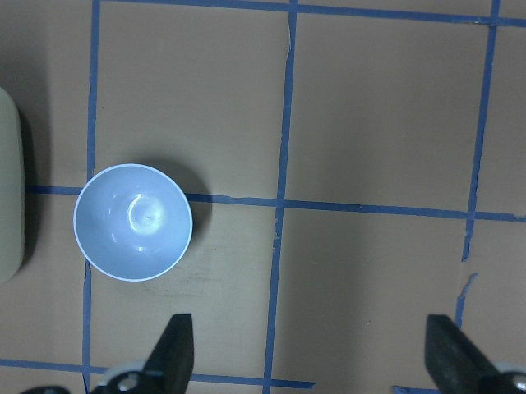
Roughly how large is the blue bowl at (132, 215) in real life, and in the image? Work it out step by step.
Physical size: about 13.5 cm
Opposite edges: (73, 222), (191, 222)
Size in the image = 191 - 73 = 118 px
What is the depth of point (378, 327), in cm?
49.9
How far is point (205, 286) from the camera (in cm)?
50.2
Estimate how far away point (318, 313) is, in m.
0.499
